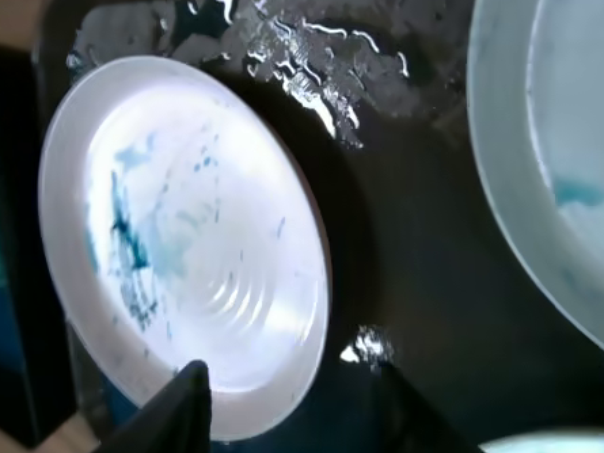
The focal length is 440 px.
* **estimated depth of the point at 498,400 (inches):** 6
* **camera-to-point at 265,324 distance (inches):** 8
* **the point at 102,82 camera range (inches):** 8
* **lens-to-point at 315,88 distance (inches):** 7
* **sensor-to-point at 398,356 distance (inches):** 7
